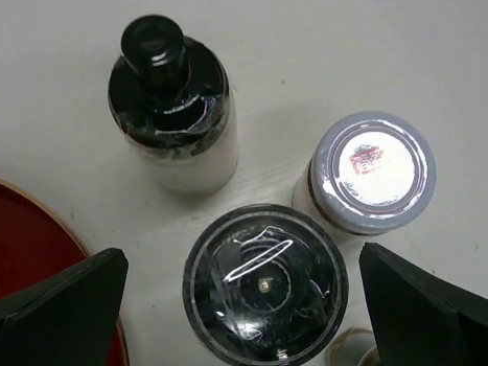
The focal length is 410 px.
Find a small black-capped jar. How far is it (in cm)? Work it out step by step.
Pixel: (168, 91)
Edge pixels: (128, 136), (225, 72)
Span in the image = sqrt((225 - 128)**2 + (136 - 72)**2) = 116 px
Real span ~ 5.5 cm
Distance = focal length * real span / span in the image = 410 * 5.5 / 116 = 19.4 cm
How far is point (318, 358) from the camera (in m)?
0.274
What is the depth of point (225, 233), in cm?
15.7
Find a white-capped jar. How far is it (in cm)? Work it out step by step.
Pixel: (366, 183)
Edge pixels: (317, 149), (425, 208)
Span in the image = sqrt((425 - 317)**2 + (208 - 149)**2) = 123 px
Real span ~ 6.0 cm
Distance = focal length * real span / span in the image = 410 * 6.0 / 123 = 20.0 cm
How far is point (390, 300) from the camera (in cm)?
11.5
